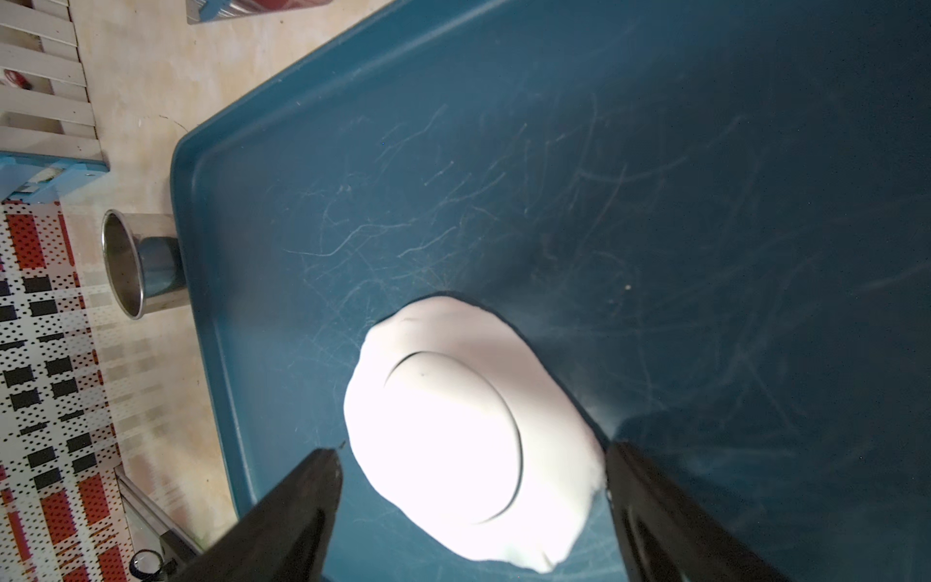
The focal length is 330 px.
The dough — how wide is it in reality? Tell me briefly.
In reality, the dough is 104 millimetres wide.
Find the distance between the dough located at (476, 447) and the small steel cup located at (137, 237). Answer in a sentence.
The straight-line distance between the dough located at (476, 447) and the small steel cup located at (137, 237) is 245 millimetres.
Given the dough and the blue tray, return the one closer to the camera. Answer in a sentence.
In the comparison between the dough and the blue tray, the closer to the camera is the blue tray.
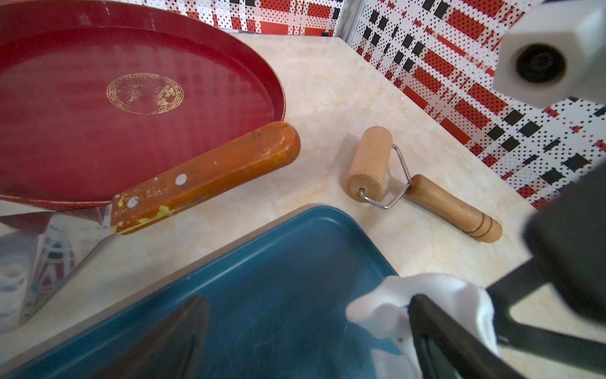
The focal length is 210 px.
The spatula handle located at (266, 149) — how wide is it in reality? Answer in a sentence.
In reality, the spatula handle located at (266, 149) is 24 millimetres wide.
